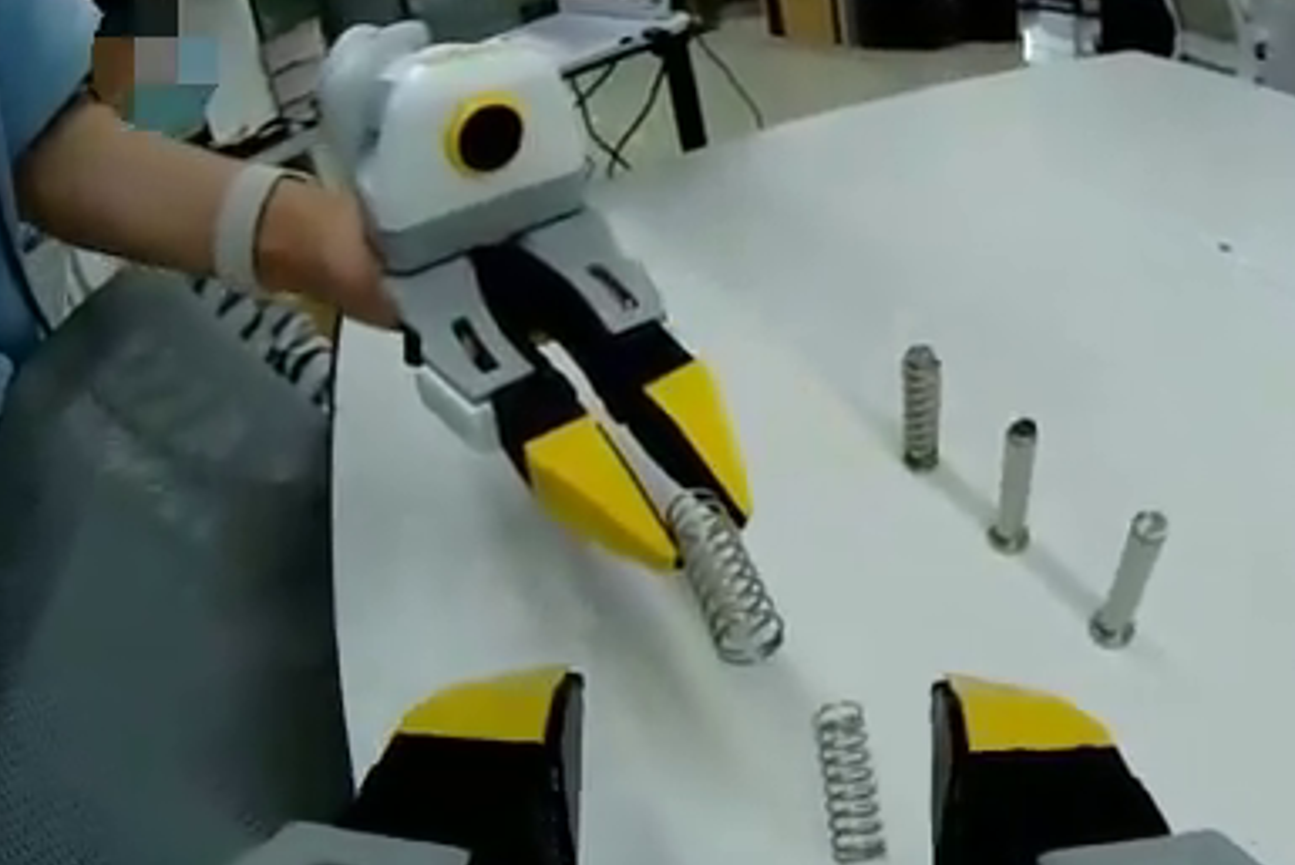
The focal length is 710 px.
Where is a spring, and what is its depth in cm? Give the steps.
Location: (731, 594)
Endpoints: (684, 492), (761, 661)
Span in the image = sqrt((761 - 684)^2 + (661 - 492)^2) = 186 px
Real span ≈ 4.6 cm
Depth = focal length * real span / span in the image = 710 * 4.6 / 186 = 17.6 cm
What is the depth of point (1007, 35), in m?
4.26
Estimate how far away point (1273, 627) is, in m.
0.20
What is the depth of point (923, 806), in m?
0.18
